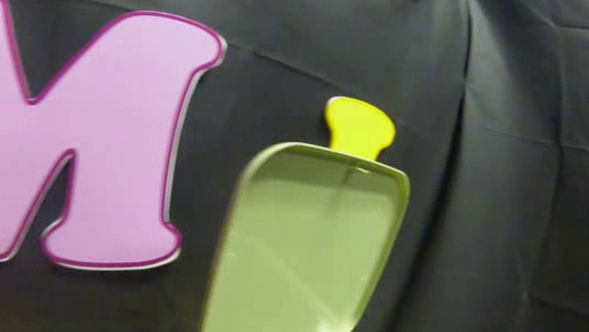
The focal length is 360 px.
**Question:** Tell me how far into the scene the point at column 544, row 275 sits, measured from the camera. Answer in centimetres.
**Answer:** Around 61.9 centimetres.

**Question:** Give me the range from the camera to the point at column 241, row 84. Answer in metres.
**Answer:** Around 0.385 metres.

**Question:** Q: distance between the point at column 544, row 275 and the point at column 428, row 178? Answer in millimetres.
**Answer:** Around 386 millimetres.

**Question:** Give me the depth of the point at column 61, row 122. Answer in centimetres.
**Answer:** Around 28.0 centimetres.

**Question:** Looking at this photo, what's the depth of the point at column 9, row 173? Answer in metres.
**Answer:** Around 0.251 metres.

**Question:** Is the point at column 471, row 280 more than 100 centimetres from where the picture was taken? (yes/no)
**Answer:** No.

